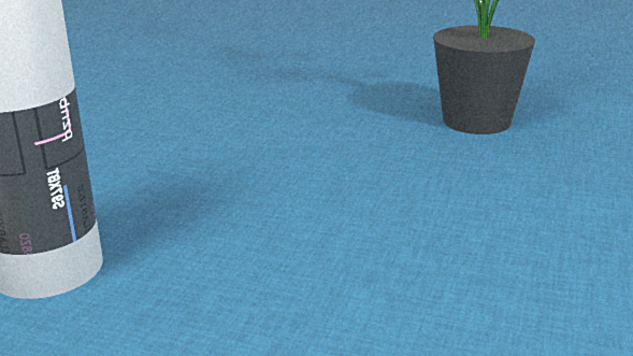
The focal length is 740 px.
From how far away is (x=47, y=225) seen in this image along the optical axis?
55.7 cm

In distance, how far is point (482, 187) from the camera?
0.737 metres

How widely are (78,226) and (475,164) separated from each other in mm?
416

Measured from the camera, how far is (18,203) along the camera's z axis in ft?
1.779

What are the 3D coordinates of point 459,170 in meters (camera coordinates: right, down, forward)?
(0.150, -0.008, 0.773)

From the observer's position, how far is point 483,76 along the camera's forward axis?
32.11 inches

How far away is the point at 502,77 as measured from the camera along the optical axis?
817 millimetres

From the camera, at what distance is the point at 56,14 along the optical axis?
518mm

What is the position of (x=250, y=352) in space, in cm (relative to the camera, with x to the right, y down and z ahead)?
(-4.6, 12.1, 51.7)

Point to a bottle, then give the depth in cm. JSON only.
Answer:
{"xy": [13, 100], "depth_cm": 51.0}

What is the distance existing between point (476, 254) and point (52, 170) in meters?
0.348

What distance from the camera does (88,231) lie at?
59.0 centimetres

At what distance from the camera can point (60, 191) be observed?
21.82 inches

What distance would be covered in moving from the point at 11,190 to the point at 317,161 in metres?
0.344

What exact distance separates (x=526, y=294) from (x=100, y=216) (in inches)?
15.33
